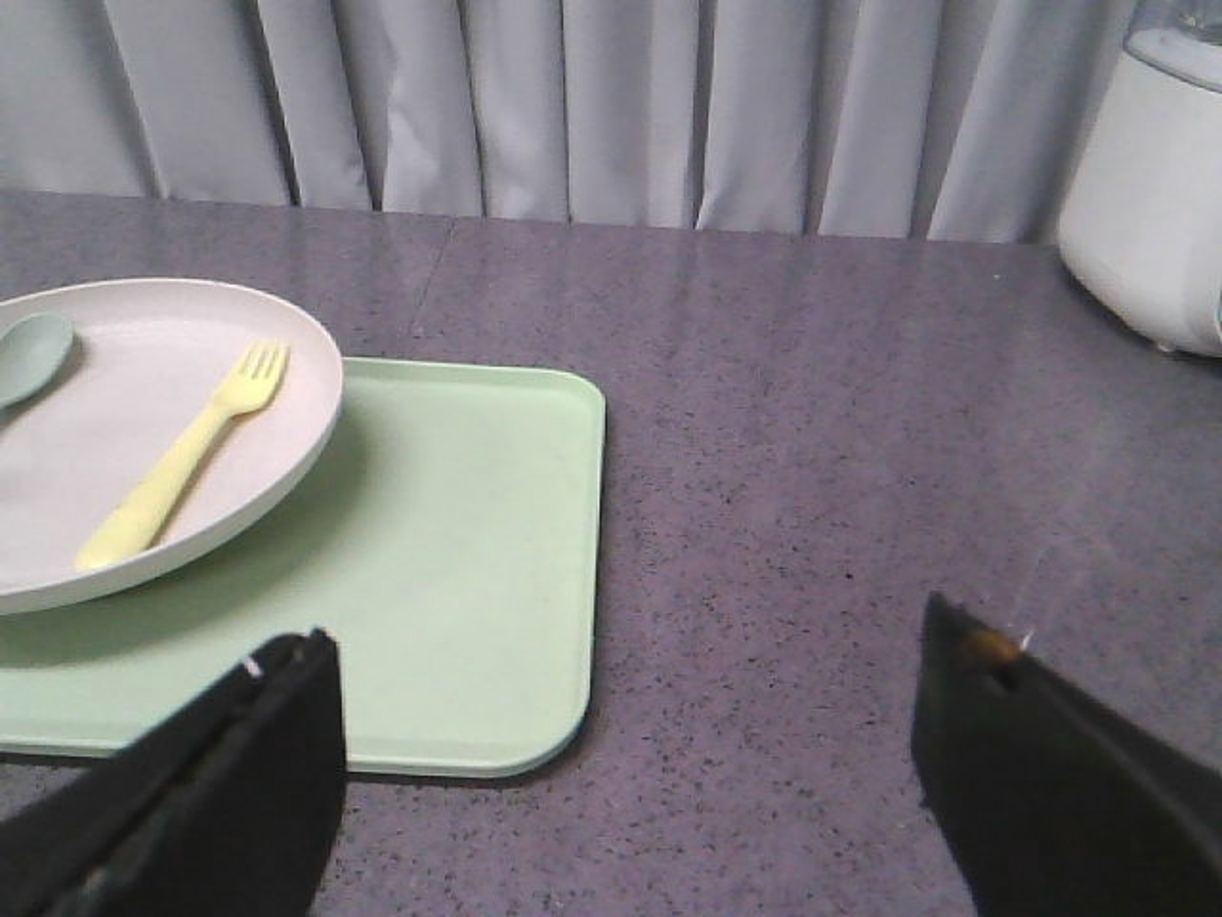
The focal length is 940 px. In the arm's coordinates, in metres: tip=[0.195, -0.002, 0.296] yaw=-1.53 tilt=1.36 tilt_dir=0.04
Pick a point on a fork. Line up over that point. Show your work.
Fork: at (128, 530)
Going straight down, the gripper lands: below the image
Offset right in the image ~ -0.210 m
Offset up in the image ~ 0.246 m
Image right, in the arm's axes = (cos(yaw), sin(yaw)) = (cos(-1.53), sin(-1.53)) = (0.041, -0.999)
Image up, in the arm's axes = (-sin(yaw), cos(yaw)) = (0.999, 0.041)
Move = offset right * image right + offset up * image up = -0.210 * (0.041, -0.999) + 0.246 * (0.999, 0.041) = (0.237, 0.220) m
New position = tip + move = (0.195, -0.002) + (0.237, 0.220) = (0.432, 0.218) m
Distance to move = sqrt(0.237**2 + 0.220**2) = 0.323 m
Already lined up (within 0.02 m)? 0.323 >= 0.02, so no
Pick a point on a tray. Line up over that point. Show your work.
Tray: at (434, 539)
Going straight down, the gripper lands: below the image
Offset right in the image ~ -0.078 m
Offset up in the image ~ 0.249 m
Image right, in the arm's axes = (cos(yaw), sin(yaw)) = (cos(-1.53), sin(-1.53)) = (0.041, -0.999)
Image up, in the arm's axes = (-sin(yaw), cos(yaw)) = (0.999, 0.041)
Move = offset right * image right + offset up * image up = -0.078 * (0.041, -0.999) + 0.249 * (0.999, 0.041) = (0.246, 0.088) m
New position = tip + move = (0.195, -0.002) + (0.246, 0.088) = (0.441, 0.086) m
Distance to move = sqrt(0.246**2 + 0.088**2) = 0.261 m
Already lined up (within 0.02 m)? 0.261 >= 0.02, so no
